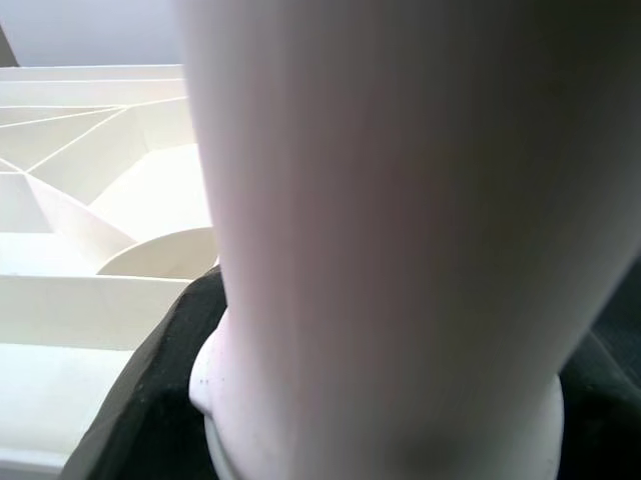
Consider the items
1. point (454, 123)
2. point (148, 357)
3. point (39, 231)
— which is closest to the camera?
point (454, 123)

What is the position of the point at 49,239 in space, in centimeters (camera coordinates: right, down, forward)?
(-12.5, 0.2, 18.5)

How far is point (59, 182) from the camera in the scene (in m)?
0.209

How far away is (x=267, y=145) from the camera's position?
4.9 cm

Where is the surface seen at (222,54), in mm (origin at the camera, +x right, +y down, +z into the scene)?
(-12, -22, 50)

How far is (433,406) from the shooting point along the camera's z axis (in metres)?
0.059

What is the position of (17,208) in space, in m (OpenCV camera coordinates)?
(-0.140, -0.012, 0.186)

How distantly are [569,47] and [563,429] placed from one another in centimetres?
5.4

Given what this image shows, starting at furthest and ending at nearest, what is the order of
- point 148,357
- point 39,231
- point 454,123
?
1. point 39,231
2. point 148,357
3. point 454,123

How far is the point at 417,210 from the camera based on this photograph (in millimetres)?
45

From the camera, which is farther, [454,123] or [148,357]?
[148,357]

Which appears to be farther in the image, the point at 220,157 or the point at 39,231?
the point at 39,231

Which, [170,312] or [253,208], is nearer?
[253,208]

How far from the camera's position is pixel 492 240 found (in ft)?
0.152

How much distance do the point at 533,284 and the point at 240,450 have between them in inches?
1.89

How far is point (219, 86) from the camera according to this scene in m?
0.052

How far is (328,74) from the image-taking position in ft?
0.141

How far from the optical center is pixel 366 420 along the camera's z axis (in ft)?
0.197

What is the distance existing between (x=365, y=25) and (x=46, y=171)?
0.734 ft

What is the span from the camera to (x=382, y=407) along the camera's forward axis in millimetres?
59

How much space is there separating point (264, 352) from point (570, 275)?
1.73 inches

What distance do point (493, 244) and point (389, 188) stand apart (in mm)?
14
